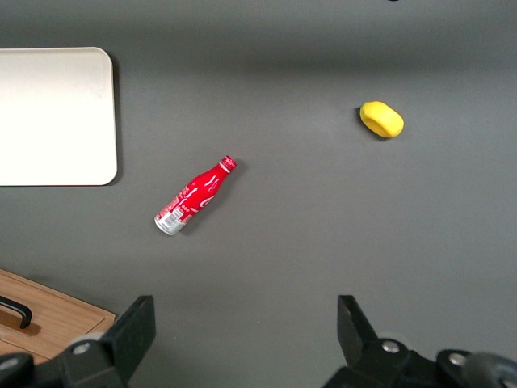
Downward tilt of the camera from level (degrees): 86 degrees
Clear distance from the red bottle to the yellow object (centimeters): 24.8 centimetres
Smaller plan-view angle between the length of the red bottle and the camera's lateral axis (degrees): 44 degrees
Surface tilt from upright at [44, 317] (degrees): 6 degrees
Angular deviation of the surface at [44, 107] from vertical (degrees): 90 degrees
